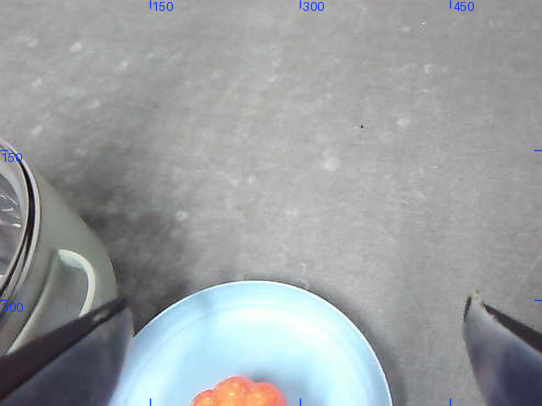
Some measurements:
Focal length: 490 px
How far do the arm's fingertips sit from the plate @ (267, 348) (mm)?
Looks like 245 millimeters.
